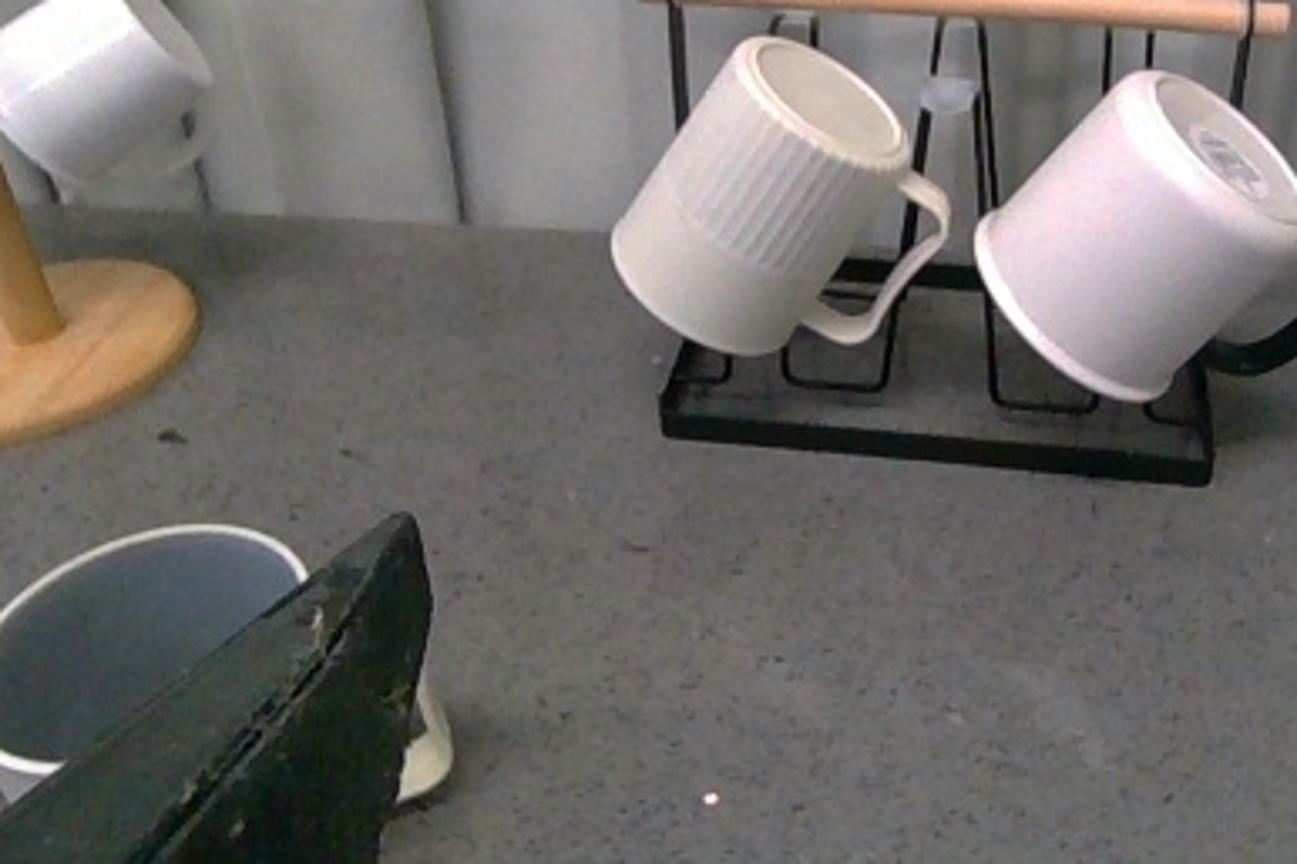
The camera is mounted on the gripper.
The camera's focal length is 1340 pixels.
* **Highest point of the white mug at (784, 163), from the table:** 6.4 inches
